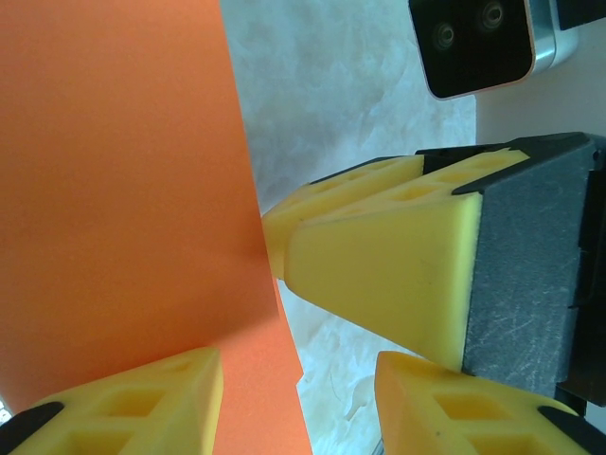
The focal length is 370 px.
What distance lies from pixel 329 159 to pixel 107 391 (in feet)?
0.560

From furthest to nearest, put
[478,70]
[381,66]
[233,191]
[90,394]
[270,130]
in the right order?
[381,66] > [270,130] > [478,70] > [233,191] > [90,394]

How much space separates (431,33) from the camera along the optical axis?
116mm

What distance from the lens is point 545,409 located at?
6.2cm

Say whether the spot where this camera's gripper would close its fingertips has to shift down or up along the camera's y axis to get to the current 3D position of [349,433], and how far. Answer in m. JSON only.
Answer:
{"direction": "down", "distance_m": 0.118}

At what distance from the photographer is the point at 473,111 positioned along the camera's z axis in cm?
46.5

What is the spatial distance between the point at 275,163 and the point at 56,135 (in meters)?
0.117

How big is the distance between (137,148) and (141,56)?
1.8cm

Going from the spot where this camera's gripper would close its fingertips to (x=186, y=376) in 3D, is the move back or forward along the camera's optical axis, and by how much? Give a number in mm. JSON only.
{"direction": "back", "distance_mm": 20}

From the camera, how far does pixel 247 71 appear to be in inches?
6.20

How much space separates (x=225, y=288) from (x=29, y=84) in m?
0.056

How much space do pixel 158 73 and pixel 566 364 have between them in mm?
111

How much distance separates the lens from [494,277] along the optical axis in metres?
0.063

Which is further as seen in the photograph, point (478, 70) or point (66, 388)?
point (478, 70)

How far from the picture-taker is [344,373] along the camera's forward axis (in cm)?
26.0

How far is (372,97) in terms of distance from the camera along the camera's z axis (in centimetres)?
24.8

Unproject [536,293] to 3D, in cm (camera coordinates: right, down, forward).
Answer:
(4.5, 1.2, 7.0)

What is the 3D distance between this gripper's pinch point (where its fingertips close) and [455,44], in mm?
104

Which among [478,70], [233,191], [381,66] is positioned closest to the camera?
[233,191]

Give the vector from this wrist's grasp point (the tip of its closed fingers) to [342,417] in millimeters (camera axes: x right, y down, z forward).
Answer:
(32, 99, 171)

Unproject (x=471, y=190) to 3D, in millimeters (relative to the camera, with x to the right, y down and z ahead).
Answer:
(29, -7, 61)

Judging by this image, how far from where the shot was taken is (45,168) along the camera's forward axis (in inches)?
2.61

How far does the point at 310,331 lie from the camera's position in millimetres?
219

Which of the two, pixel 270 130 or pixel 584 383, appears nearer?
pixel 584 383

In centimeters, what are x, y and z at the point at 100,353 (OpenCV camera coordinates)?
(-4.2, 2.6, 7.9)

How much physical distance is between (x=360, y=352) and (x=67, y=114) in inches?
9.98
